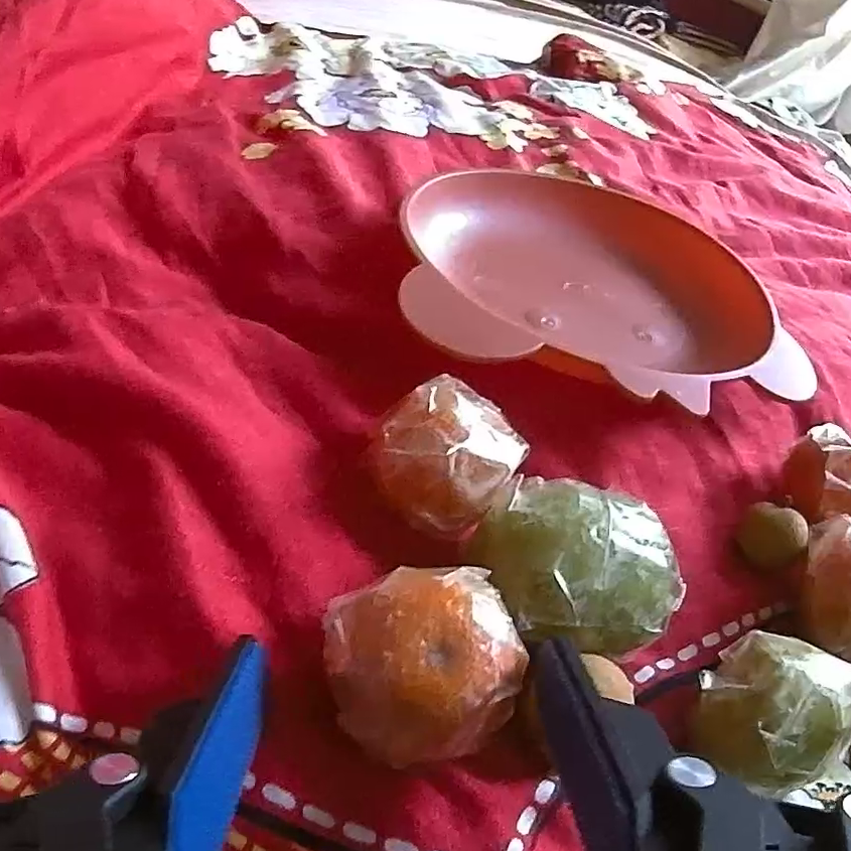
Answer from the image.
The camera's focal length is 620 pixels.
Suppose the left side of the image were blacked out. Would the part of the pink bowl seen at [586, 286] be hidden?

no

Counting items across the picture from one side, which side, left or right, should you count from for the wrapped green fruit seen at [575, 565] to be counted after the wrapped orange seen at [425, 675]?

left

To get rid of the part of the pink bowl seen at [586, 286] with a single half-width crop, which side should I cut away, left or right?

right

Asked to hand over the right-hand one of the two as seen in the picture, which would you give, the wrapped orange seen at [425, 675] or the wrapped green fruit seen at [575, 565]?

the wrapped green fruit

